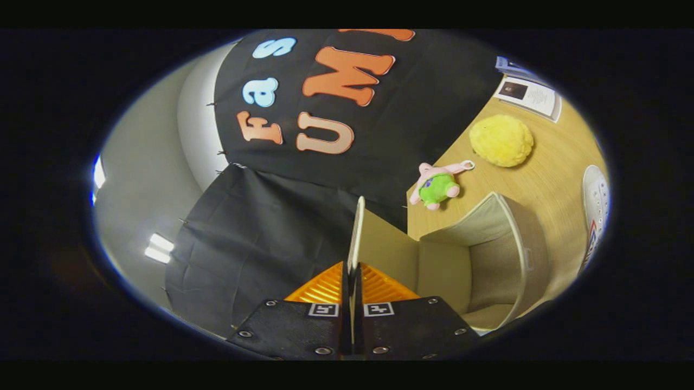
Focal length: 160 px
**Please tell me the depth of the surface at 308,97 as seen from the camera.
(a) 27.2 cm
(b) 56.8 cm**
(b)

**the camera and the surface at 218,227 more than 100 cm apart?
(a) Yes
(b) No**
(b)

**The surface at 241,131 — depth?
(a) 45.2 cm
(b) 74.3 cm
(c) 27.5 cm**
(b)

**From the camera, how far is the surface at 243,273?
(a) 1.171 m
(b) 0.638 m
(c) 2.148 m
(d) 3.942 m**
(b)

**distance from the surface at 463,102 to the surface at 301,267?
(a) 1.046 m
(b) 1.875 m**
(a)

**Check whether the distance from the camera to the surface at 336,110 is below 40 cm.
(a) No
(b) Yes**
(a)

